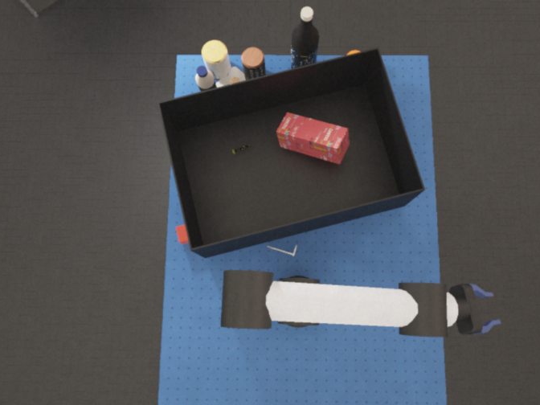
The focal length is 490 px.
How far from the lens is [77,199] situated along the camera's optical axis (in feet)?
7.403

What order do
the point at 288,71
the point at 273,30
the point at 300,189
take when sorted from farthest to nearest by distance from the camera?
the point at 273,30 → the point at 300,189 → the point at 288,71

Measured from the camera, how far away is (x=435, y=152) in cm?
224.2

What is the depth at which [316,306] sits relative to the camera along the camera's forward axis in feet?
3.410

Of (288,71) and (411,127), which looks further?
(411,127)

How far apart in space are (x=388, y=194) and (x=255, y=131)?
43.8 cm

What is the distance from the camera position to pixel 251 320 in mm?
995

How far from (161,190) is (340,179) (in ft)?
3.486

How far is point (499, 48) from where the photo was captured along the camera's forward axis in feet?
7.648

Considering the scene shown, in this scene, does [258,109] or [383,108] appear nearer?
[383,108]

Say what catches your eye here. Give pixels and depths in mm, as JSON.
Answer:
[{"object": "box", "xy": [313, 137], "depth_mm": 1364}, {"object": "can", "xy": [216, 59], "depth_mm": 1428}, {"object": "bottle", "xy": [205, 79], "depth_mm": 1393}]

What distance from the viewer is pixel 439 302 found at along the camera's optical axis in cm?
108.5

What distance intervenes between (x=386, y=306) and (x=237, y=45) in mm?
1690

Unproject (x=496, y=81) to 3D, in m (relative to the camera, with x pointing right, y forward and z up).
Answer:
(1.063, 2.299, 0.568)

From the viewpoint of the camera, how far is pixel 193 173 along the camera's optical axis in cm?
147.4

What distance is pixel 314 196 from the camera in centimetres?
144.8

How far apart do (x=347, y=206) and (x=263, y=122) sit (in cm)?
35.9

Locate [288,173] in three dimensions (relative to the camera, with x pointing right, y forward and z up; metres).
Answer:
(0.056, 1.464, 0.085)
